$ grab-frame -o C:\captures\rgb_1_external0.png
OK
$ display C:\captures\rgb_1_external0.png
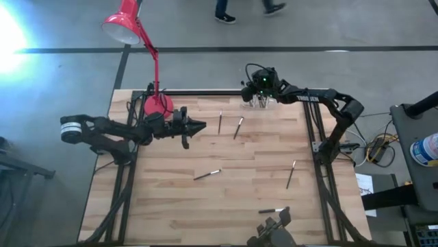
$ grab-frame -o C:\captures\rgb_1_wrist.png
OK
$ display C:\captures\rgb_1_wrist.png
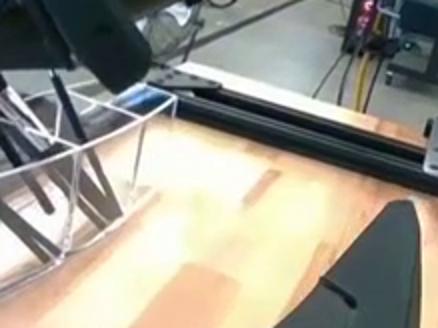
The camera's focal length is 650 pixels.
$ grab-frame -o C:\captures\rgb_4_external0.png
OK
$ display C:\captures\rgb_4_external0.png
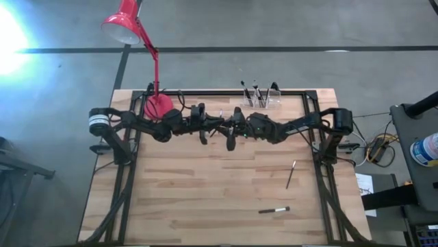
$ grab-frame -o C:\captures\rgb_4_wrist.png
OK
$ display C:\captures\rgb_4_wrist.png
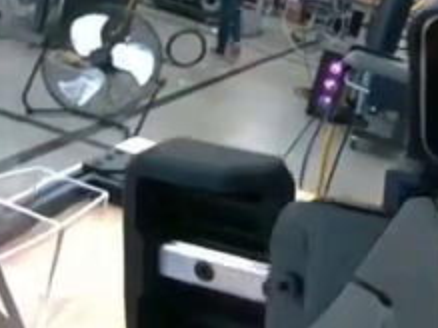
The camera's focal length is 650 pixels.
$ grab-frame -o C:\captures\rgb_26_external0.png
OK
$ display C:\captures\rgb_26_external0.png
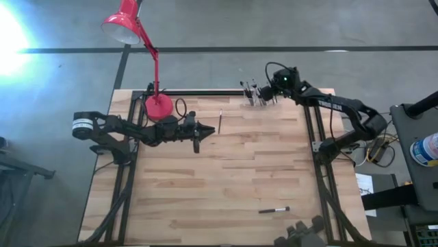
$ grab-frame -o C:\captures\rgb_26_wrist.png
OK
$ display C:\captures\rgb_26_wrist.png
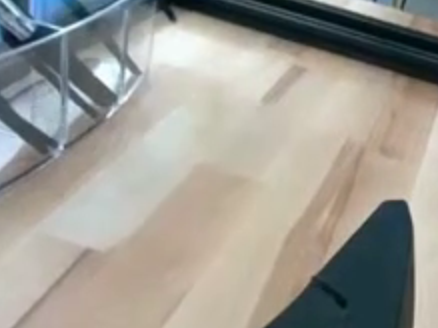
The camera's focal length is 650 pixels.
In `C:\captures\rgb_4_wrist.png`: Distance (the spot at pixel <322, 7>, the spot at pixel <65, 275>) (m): 4.765
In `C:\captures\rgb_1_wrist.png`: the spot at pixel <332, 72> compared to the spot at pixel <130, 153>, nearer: spot at pixel <130, 153>
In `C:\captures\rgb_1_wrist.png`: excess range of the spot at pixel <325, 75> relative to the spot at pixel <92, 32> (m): 3.345
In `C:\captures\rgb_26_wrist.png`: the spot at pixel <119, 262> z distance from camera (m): 0.343
